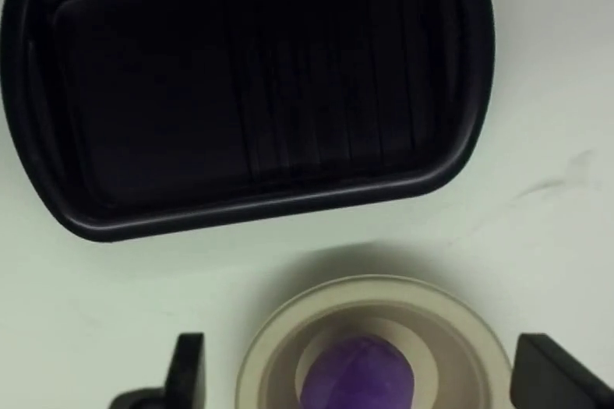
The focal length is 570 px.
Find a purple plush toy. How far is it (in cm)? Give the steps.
Location: (357, 390)
Edge pixels: (301, 407), (410, 407)
Span in pixels = 410 - 301 = 109 px
Real span ≈ 5.8 cm
Distance from the camera = focal length * real span / span in pixels = 570 * 5.8 / 109 = 30.3 cm
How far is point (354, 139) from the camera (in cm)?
32.6
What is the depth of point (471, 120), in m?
0.295
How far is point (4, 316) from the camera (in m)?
0.379
